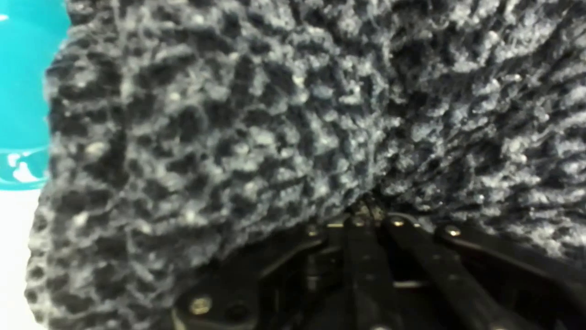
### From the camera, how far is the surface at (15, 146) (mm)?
160 mm

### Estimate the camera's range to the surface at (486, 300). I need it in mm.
78 mm

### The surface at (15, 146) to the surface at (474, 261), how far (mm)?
202 mm

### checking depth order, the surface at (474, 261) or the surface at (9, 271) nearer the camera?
The surface at (474, 261)

